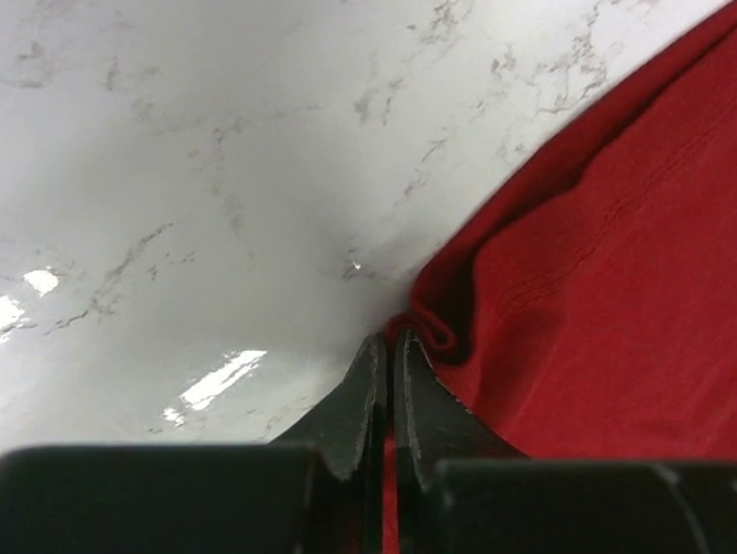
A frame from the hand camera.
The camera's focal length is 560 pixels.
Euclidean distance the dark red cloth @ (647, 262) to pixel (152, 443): 6.2 inches.
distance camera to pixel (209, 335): 5.0 inches.
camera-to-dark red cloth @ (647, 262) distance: 7.1 inches.
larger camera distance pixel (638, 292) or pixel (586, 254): Pixel (638, 292).
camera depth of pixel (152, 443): 5.3 inches.
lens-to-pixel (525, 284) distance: 6.1 inches.
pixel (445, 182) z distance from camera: 5.3 inches.
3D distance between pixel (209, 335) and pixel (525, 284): 3.3 inches.
